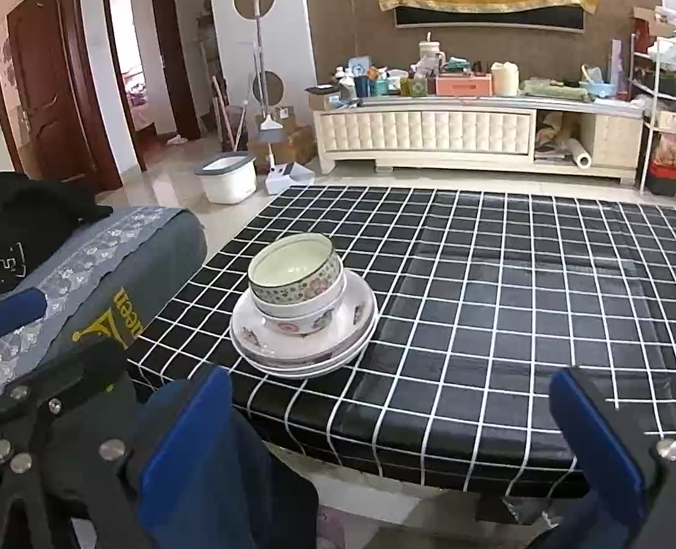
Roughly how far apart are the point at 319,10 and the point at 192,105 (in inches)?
78.57

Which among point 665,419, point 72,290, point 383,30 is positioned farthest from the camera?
point 383,30

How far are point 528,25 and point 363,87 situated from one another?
918mm

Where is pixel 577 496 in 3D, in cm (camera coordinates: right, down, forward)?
(23.7, 23.7, 29.0)

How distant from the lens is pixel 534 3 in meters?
1.345

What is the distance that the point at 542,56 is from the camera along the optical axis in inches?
60.65

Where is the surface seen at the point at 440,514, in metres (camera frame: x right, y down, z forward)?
(0.158, 0.408, 0.537)

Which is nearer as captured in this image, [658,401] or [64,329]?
[658,401]

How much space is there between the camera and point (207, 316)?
0.542 meters

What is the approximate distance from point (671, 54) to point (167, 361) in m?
2.060

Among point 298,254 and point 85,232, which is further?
point 85,232

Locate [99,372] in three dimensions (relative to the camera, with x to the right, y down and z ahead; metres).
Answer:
(-0.081, 0.033, 0.108)

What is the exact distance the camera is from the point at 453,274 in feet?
1.730

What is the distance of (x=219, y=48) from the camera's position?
6.904 ft

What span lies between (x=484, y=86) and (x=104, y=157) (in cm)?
277.2

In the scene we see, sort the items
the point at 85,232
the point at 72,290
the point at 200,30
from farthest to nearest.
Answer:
1. the point at 200,30
2. the point at 85,232
3. the point at 72,290

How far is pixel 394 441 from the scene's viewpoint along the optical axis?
0.340 metres

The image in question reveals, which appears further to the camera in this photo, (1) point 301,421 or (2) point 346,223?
(2) point 346,223

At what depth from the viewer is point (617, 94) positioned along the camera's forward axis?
142.0 cm

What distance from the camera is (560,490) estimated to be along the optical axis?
292 millimetres

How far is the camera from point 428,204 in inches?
28.02

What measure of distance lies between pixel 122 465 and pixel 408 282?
1.596ft

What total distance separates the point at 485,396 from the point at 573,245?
335mm
